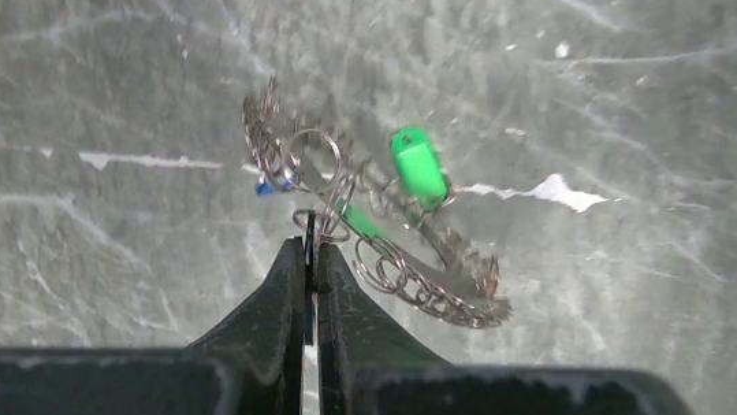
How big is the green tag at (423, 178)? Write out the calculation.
Physical span ~ 5.1 cm
Opposite edges: (401, 131), (438, 208)
Span in pixels = sqrt((438 - 401)**2 + (208 - 131)**2) = 85 px
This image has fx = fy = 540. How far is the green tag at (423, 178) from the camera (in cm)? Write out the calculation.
Depth = focal length * physical span / span in pixels = 540 * 5.1 / 85 = 32.4 cm
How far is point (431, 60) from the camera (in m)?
0.316
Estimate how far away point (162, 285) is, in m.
0.353
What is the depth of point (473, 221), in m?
0.320
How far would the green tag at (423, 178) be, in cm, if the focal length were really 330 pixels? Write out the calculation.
Depth = focal length * physical span / span in pixels = 330 * 5.1 / 85 = 19.8 cm
